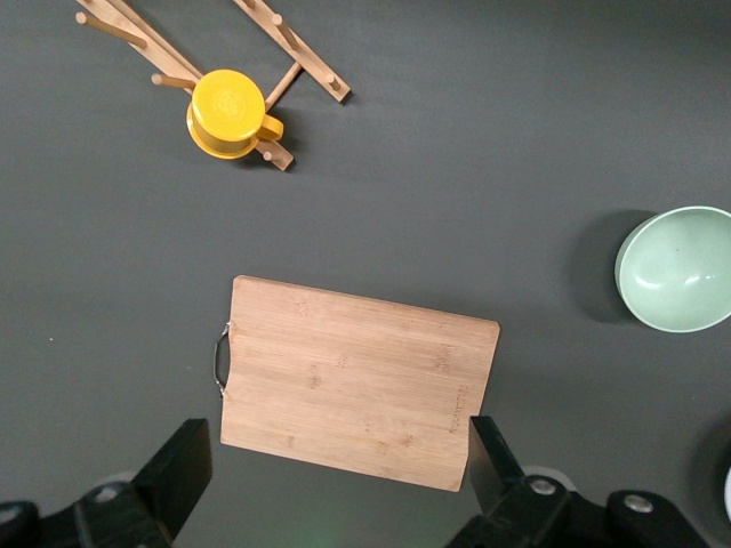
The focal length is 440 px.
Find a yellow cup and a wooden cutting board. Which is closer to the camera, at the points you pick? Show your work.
Yellow cup: at (226, 117), depth ≈ 41.4 cm
Wooden cutting board: at (351, 383), depth ≈ 56.3 cm
Depths: 41.4 < 56.3
Answer: yellow cup
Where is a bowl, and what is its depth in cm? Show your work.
Position in the image: (674, 262)
Edges: (672, 210), (672, 331)
Span in the image = 331 - 210 = 121 px
Physical span ≈ 13.1 cm
Depth = focal length * physical span / span in the image = 440 * 13.1 / 121 = 47.6 cm
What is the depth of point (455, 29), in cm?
47.5
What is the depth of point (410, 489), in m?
0.603
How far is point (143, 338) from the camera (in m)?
0.592
